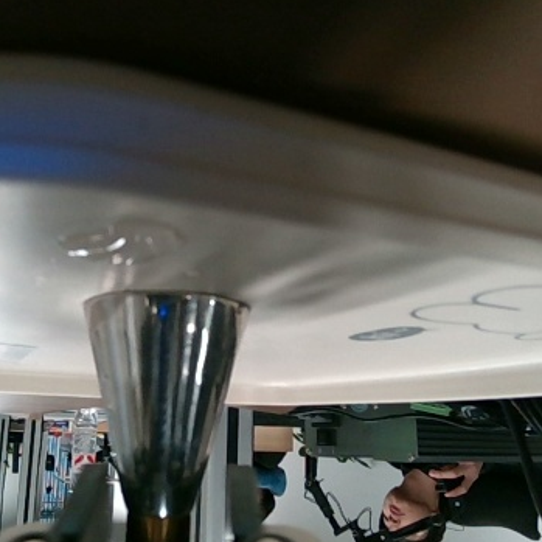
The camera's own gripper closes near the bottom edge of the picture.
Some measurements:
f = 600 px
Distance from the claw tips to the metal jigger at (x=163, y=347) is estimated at 63 millimeters.
